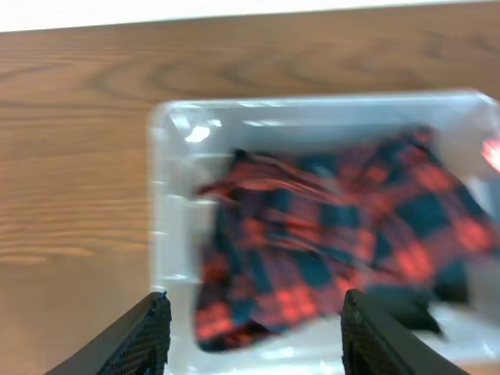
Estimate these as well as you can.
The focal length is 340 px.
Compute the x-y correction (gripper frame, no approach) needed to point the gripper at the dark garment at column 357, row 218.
0.115 m to the right / 0.111 m down
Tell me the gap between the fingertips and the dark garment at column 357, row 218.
0.283 m
